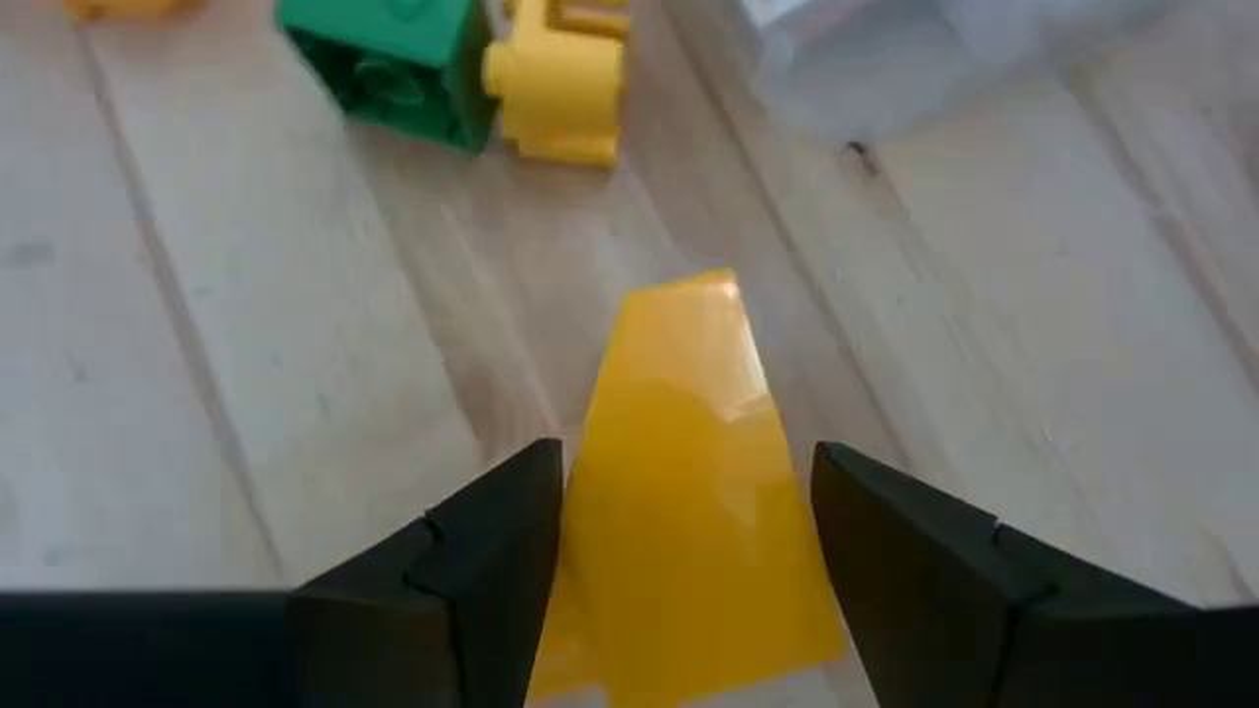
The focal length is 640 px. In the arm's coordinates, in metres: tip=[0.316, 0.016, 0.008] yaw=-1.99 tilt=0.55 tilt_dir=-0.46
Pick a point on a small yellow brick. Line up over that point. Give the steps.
Small yellow brick: pixel (695, 480)
Where the gripper would land: (690, 464)
Offset right in the picture ≈ 0.000 m
Offset up in the picture ≈ -0.002 m
Picture right, in the arm's axes = (cos(yaw), sin(yaw)) = (cos(-1.99), sin(-1.99)) = (-0.407, -0.913)
Picture up, in the arm's axes = (-sin(yaw), cos(yaw)) = (0.913, -0.407)
Move = offset right × picture right + offset up × picture up = 0.000 × (-0.407, -0.913) + (-0.002) × (0.913, -0.407) = (-0.002, 0.001) m
New position = tip + move = (0.316, 0.016) + (-0.002, 0.001) = (0.314, 0.017) m
Length of the move = √((-0.002)² + 0.001²) = 0.002 m
Lined up before the move (within 0.02 m)? 0.002 < 0.02, so yes
